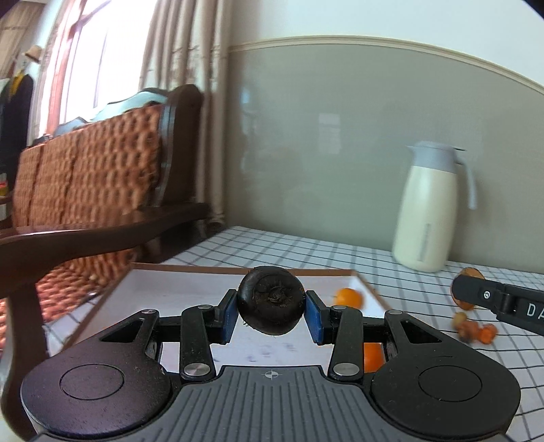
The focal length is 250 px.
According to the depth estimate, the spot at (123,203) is fifty-eight centimetres from the camera.
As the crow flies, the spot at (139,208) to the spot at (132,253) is eleven centimetres.
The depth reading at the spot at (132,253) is fifty-six centimetres.
